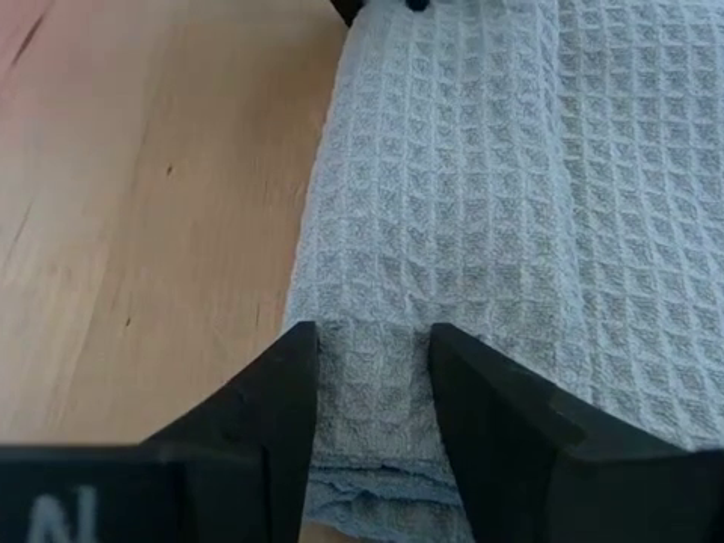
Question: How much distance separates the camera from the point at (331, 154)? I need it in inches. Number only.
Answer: 5.1

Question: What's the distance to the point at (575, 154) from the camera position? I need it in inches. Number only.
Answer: 5.8

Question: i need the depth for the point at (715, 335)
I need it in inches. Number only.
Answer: 4.9

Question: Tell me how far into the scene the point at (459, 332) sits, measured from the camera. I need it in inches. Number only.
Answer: 4.0

